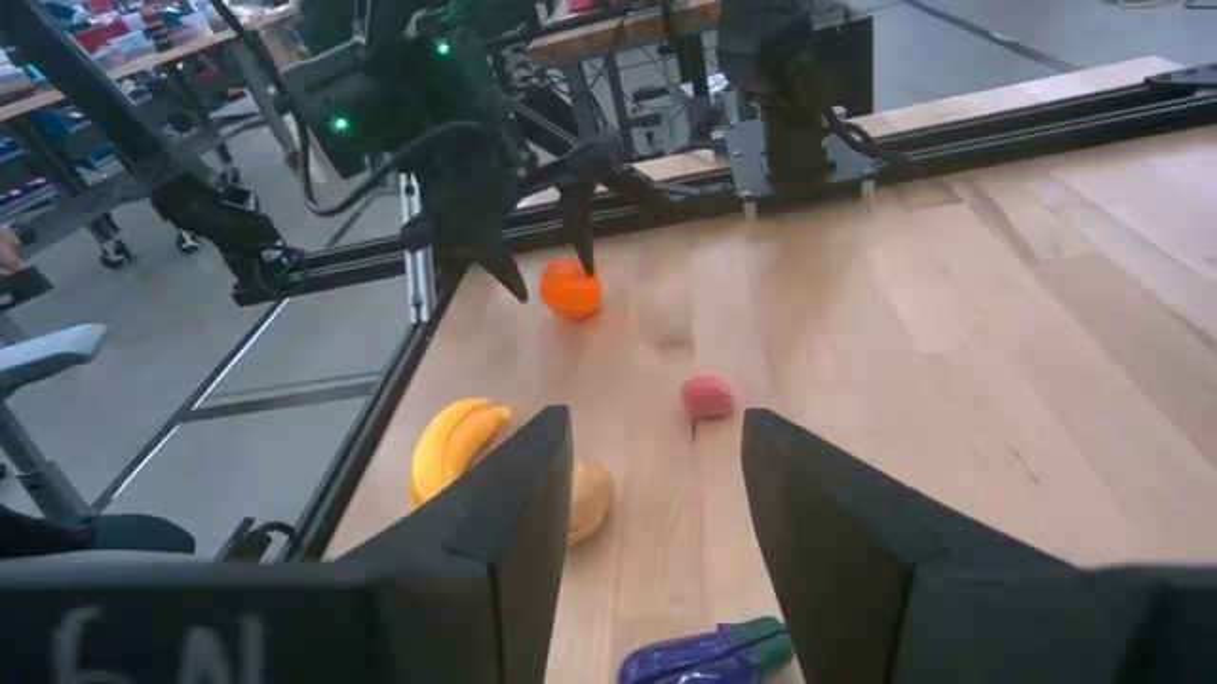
Query: Is the orange at [567, 285] less than 3.4 cm wide from edge to edge? Answer in JSON.
Result: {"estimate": false}
Query: Which side is the orange at [567, 285] on compared to the green cap at [771, 654] in the image, right or left? Answer in JSON.
Result: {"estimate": "left"}
Query: The green cap at [771, 654] doesn't move, so does the orange at [567, 285] have to travel farther from the camera or closer to the camera to get to it? Answer in JSON.
Result: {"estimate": "closer"}
